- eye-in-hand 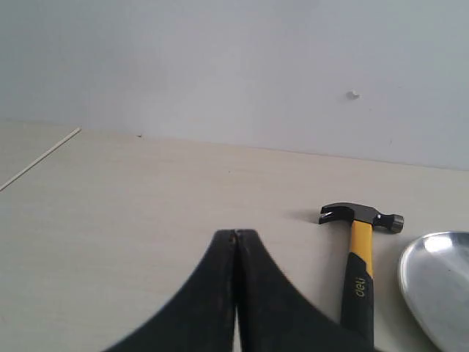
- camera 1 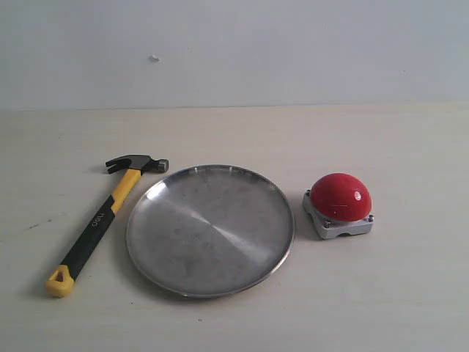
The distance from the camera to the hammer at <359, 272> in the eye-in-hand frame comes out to 392 mm.
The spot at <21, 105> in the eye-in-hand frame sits 728 mm from the camera.
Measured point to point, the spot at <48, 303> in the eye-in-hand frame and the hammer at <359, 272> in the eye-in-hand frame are 317 mm apart.
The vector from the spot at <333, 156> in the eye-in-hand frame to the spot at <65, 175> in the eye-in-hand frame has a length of 480 mm.
